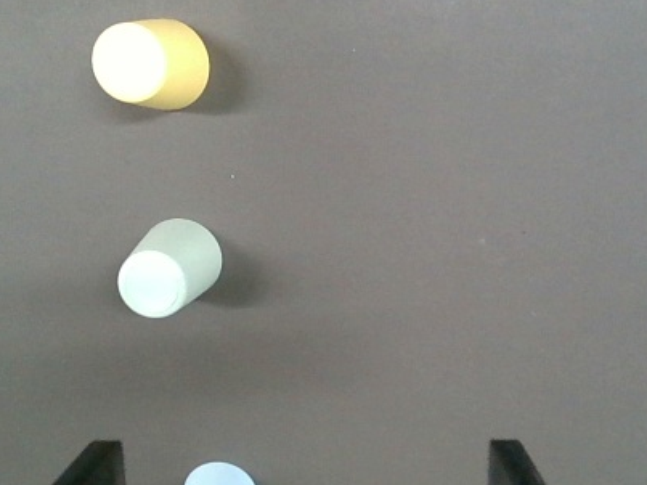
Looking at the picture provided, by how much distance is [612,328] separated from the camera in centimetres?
57.4

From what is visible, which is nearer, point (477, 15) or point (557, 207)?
point (477, 15)

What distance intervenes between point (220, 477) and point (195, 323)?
0.516 feet

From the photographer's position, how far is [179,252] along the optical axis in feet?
1.626

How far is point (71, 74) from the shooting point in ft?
1.782

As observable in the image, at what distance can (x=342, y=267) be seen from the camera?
1.880 ft

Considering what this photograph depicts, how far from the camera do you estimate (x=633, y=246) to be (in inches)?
21.79

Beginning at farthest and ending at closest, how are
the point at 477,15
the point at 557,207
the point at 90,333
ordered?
the point at 90,333 → the point at 557,207 → the point at 477,15

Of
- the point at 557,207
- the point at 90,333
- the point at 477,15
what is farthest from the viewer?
the point at 90,333

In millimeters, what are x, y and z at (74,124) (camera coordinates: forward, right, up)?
(553, -221, 105)

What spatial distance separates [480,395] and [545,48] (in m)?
0.323

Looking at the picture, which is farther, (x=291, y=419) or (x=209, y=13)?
(x=291, y=419)

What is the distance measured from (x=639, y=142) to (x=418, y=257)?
216 millimetres

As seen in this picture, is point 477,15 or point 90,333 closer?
point 477,15

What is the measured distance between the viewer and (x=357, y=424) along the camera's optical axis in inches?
24.11

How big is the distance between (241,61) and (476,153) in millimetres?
217

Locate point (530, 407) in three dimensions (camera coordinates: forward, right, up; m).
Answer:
(0.598, 0.201, -0.160)

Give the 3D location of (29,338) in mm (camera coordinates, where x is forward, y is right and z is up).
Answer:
(607, -286, -93)

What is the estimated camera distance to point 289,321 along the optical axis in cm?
58.9

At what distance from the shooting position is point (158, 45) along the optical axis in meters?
0.452

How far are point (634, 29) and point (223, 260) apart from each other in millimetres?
407

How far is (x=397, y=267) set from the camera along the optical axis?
0.570 metres

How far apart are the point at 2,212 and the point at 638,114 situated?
57.5 centimetres
